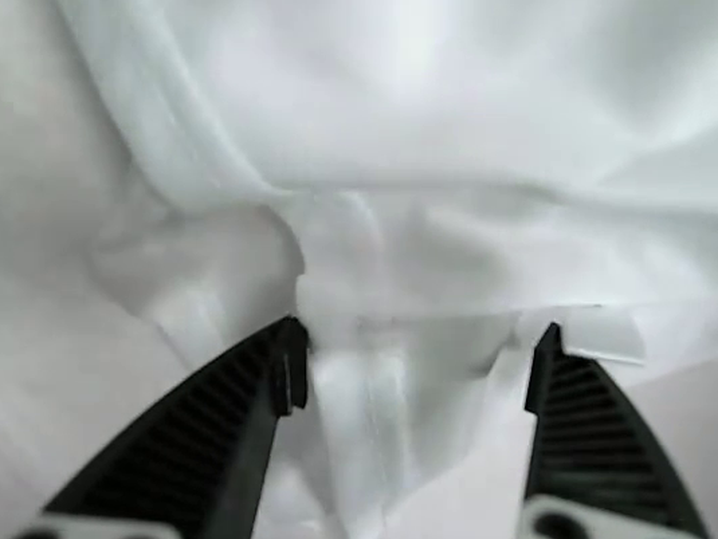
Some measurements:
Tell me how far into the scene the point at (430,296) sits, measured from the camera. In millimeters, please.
Depth: 144 mm.
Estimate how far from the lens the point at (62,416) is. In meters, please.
Around 0.165 m.
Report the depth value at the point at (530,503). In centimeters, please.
It's about 8.1 cm away.
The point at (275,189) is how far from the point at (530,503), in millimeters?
Just about 78 mm.
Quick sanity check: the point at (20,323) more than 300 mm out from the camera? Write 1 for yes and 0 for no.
0
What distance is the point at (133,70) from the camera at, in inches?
Roughly 4.4 in.
